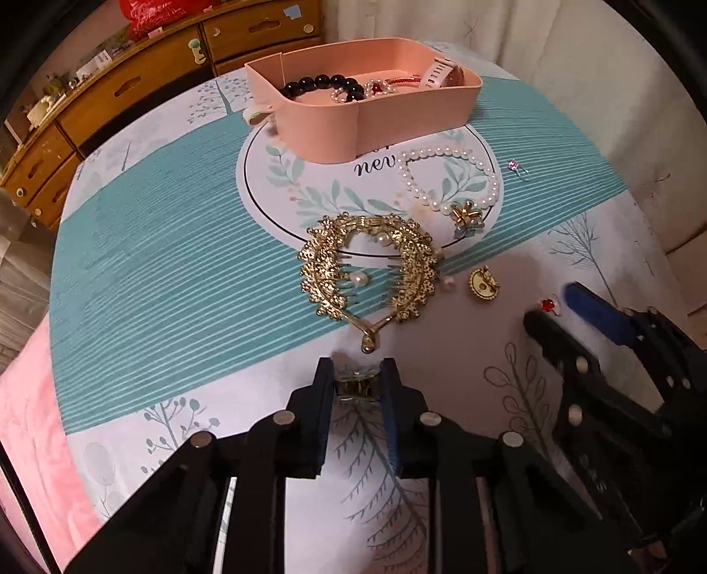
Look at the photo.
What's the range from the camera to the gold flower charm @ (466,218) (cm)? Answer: About 14.8cm.
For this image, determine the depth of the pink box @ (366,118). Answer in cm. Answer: Maybe 14.4cm.
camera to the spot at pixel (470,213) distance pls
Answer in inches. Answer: Its depth is about 5.9in.
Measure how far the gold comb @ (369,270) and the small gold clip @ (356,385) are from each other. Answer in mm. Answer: ~61mm
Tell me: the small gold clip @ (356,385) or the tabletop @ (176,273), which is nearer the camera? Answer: The small gold clip is closer to the camera.
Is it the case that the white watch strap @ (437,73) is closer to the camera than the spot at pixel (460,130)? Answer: yes
